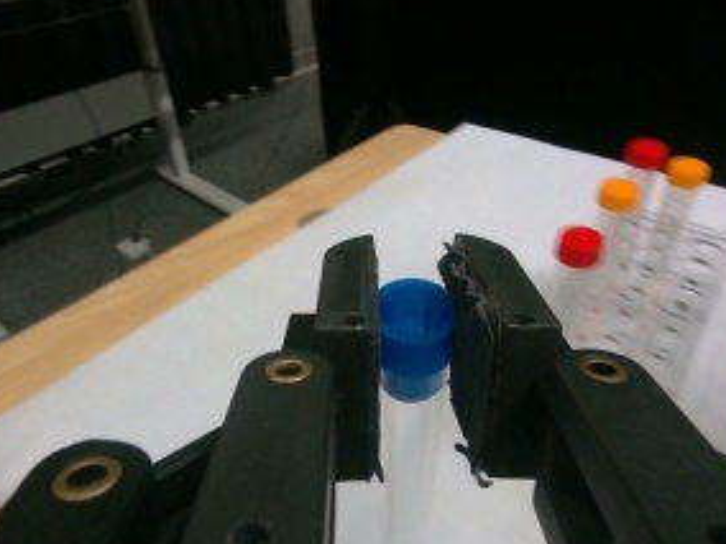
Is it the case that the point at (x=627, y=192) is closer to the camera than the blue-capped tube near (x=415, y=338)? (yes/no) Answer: No
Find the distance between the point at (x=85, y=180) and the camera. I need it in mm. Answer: 1938 mm
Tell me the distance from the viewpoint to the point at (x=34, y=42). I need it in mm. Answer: 1711 mm
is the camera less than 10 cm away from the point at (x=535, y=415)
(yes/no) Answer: Yes
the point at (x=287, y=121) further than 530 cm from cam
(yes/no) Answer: No
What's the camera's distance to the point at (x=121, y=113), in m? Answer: 1.682 m
